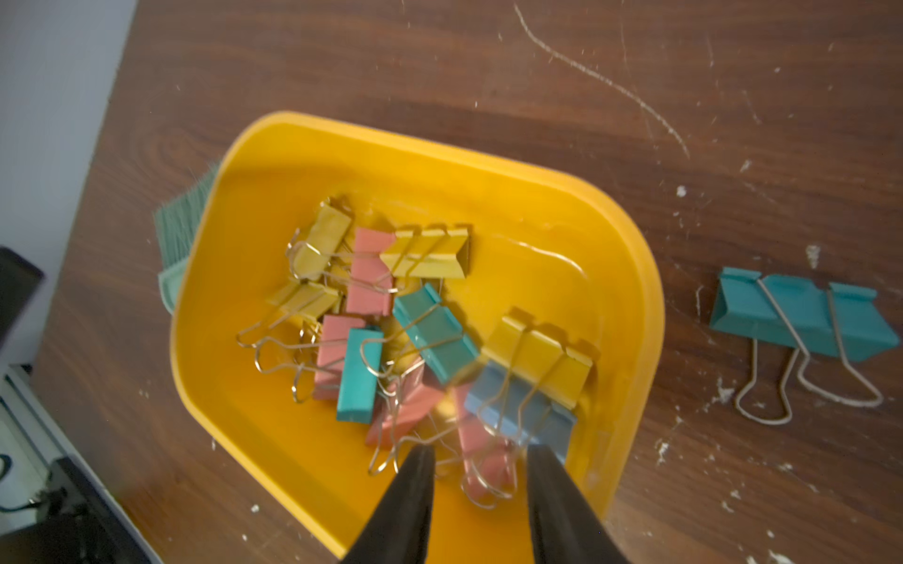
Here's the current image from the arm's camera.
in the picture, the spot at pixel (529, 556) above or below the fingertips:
below
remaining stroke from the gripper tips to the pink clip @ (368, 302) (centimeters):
11.5
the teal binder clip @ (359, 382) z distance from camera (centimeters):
18.9
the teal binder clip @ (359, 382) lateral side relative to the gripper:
left
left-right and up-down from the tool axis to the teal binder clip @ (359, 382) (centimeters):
left: 6.3, down: 4.6
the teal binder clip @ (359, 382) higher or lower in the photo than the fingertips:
higher
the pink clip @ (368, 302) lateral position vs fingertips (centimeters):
left: 6.3
